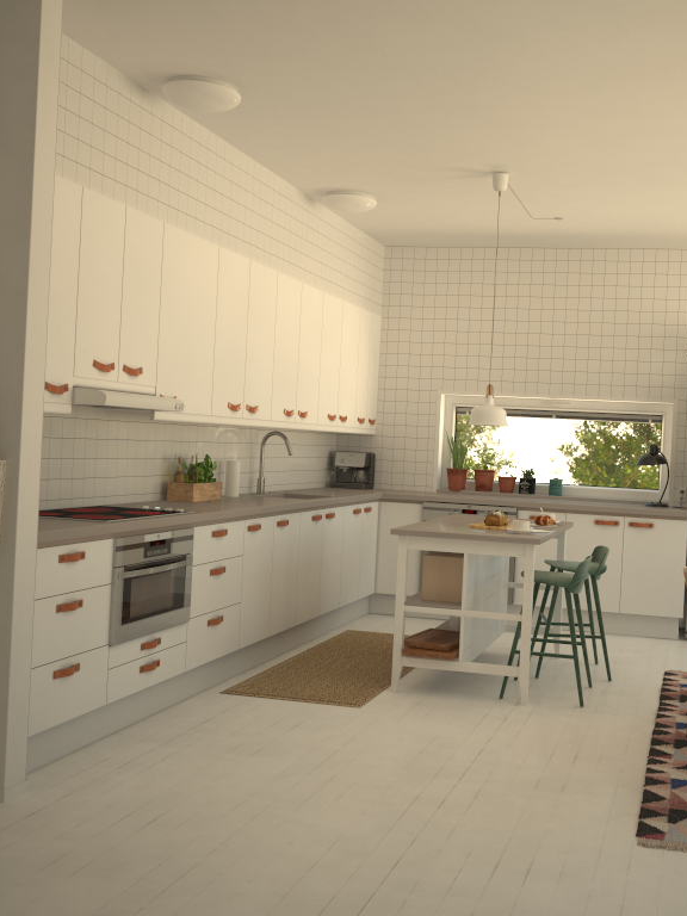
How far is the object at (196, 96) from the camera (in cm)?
483.7
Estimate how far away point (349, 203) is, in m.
6.814
